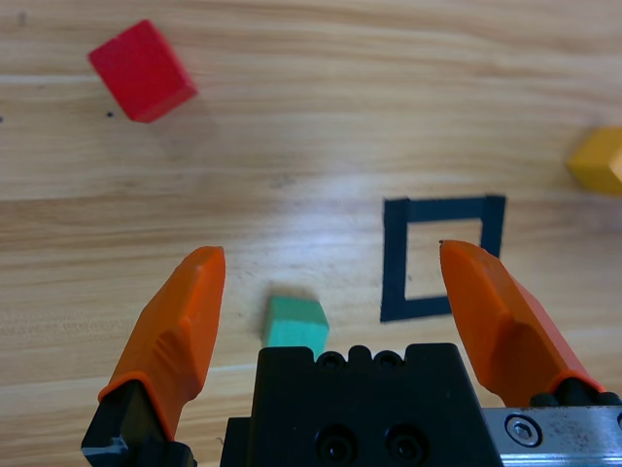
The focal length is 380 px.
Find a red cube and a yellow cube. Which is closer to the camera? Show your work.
Red cube: at (141, 70), depth ≈ 21.0 cm
Yellow cube: at (598, 160), depth ≈ 27.9 cm
Compare the depths: 21.0 < 27.9
Closer: red cube
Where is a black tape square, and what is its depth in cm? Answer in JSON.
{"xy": [443, 208], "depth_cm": 30.0}
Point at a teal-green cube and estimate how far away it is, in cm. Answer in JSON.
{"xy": [294, 323], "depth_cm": 26.1}
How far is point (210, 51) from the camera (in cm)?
25.0
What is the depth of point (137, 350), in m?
0.088
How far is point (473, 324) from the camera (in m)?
0.113
